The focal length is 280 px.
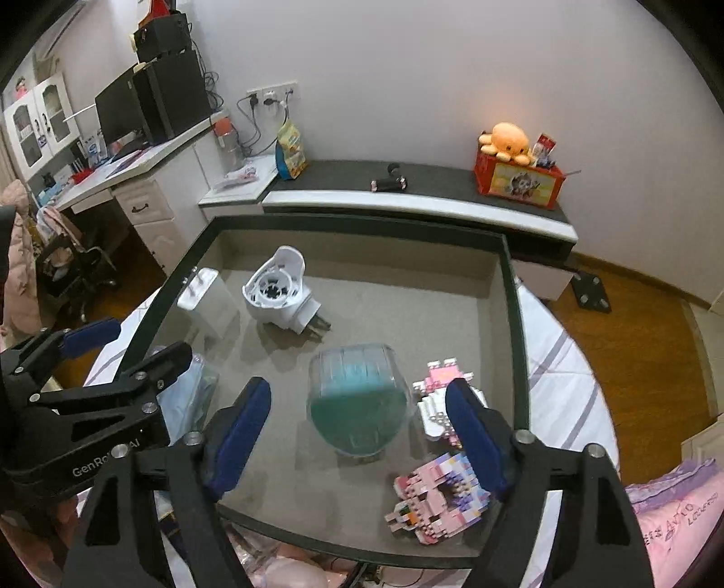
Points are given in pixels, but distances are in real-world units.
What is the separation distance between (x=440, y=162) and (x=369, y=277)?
3.400 feet

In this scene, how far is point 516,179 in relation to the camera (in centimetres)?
80.4

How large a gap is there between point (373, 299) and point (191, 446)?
7.79 inches

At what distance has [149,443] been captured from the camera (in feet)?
0.256

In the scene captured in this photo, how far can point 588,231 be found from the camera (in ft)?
3.391

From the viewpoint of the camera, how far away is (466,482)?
131mm

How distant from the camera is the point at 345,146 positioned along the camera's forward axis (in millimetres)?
1059

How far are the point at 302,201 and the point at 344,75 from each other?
55.7 cm

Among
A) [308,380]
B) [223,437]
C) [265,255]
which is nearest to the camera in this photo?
[223,437]

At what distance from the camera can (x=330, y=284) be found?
10.09 inches

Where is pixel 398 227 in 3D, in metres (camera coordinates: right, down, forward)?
(0.036, -0.070, 0.226)

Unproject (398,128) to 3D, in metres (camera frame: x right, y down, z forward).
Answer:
(0.173, -0.734, 0.948)

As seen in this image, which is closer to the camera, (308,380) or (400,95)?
(308,380)

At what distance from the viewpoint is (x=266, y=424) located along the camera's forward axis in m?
0.183

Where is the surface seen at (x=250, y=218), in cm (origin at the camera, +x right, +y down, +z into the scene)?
(-10.2, -8.9, 24.7)

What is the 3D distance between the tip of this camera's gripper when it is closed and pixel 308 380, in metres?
0.084

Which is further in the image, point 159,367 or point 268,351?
point 268,351

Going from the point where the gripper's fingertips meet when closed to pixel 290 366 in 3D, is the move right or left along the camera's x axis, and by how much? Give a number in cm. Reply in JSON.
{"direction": "left", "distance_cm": 5.2}

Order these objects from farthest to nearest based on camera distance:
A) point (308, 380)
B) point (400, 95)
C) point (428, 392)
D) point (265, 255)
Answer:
point (400, 95), point (265, 255), point (308, 380), point (428, 392)

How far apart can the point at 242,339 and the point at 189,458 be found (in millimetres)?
180

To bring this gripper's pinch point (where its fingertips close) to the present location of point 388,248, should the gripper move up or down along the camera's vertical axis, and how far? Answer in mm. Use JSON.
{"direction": "up", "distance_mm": 91}

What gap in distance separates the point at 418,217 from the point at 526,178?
0.452m

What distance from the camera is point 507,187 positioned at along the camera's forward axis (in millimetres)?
842

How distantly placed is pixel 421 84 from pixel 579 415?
1.117 meters

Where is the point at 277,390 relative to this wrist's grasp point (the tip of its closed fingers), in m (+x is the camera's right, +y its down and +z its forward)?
(-0.061, 0.024, 0.070)

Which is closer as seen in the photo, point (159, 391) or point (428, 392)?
point (159, 391)

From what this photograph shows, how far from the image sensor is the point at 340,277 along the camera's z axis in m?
0.260
